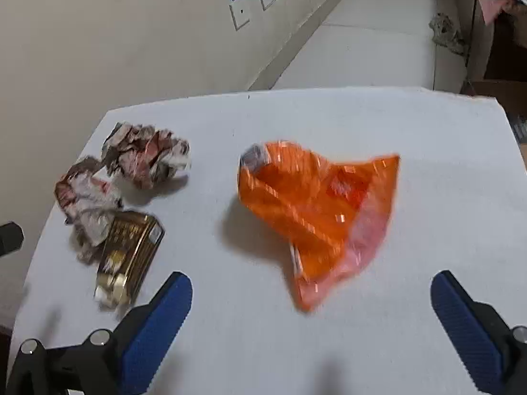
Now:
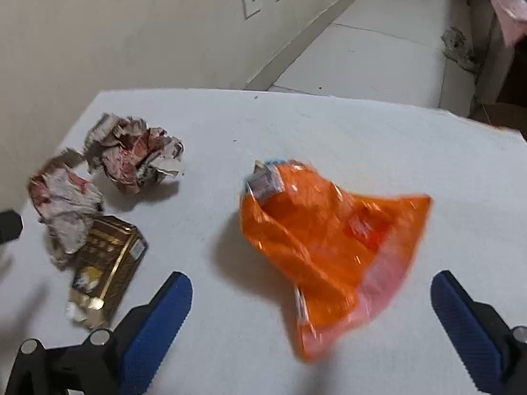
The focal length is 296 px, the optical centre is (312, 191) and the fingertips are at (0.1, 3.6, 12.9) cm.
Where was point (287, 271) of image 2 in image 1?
[281, 230]
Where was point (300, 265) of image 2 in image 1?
[290, 221]
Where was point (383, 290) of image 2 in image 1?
[369, 243]
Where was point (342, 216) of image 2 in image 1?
[322, 178]
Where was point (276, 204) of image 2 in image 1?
[266, 174]
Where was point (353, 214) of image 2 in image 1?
[333, 176]
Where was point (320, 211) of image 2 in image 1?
[303, 176]
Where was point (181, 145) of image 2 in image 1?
[187, 144]
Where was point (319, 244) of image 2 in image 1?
[305, 204]
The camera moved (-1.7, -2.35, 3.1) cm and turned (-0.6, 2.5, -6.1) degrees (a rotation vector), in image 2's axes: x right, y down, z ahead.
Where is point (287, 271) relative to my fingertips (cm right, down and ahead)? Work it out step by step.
In image 1: (281, 230)
Lens distortion: small
Without the rotation = (281, 230) rotated by (0.6, -2.5, 6.1) degrees = (264, 223)
Parallax in y = 223 - 271 = -48 px
Pixels from centre = 223 - 191 = 32 px
Depth = (focal length × move down - pixels from centre × move ahead) / parallax = (296 × (-2.35) - 32 × 3.1) / (-48) = (-695.6 - 99.2) / (-48) = -794.8 / (-48) = 16.6 cm
Right of the camera = (x - centre x) × depth / focal length = (287 - 312) × 16.6 / 296 = -1.4 cm
Down from the camera = (y - centre y) × depth / focal length = (271 - 191) × 16.6 / 296 = 4.5 cm
Offset = (right, down, depth) - fingertips = (-1.4, 4.5, 16.6) - (0.1, 3.6, 12.9) = (-1.5, 0.9, 3.7) cm
Would closing now pinch that exact spot? no
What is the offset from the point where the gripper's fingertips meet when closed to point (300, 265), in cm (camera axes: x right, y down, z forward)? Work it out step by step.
In image 1: (290, 221)
Lens distortion: small
Without the rotation = (290, 221) rotated by (0.6, -2.5, 6.1) degrees = (274, 215)
Parallax in y = 215 - 265 = -50 px
Pixels from centre = 215 - 191 = 24 px
Depth = (focal length × move down - pixels from centre × move ahead) / parallax = (296 × (-2.35) - 24 × 3.1) / (-50) = (-695.6 - 74.4) / (-50) = -770 / (-50) = 15.4 cm
Right of the camera = (x - centre x) × depth / focal length = (300 - 312) × 15.4 / 296 = -0.6 cm
Down from the camera = (y - centre y) × depth / focal length = (265 - 191) × 15.4 / 296 = 3.9 cm
Offset = (right, down, depth) - fingertips = (-0.6, 3.9, 15.4) - (0.1, 3.6, 12.9) = (-0.7, 0.3, 2.5) cm
Would closing now pinch that exact spot? no
